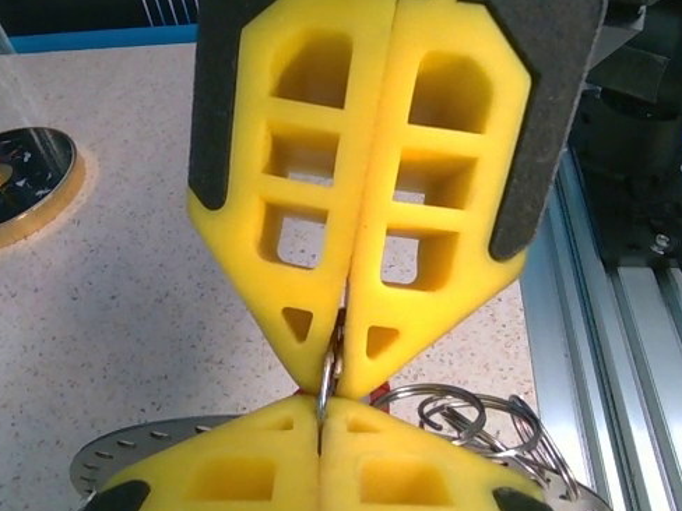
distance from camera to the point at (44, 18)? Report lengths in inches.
about 29in

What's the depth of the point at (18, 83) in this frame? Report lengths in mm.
about 635mm

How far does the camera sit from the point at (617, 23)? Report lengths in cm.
about 11cm

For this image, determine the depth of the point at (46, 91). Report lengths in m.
about 0.61m

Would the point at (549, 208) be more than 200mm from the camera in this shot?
yes

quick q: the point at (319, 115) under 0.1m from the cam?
yes

